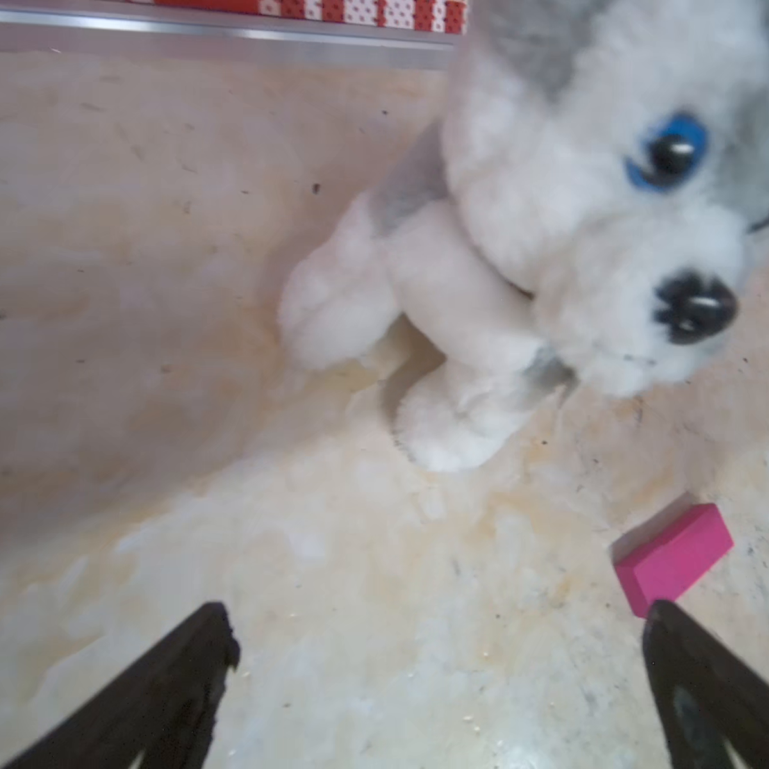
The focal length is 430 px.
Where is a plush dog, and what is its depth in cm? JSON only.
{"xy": [647, 134], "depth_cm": 8.5}
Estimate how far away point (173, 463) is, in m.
0.187
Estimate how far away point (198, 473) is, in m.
0.190
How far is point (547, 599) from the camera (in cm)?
23.7
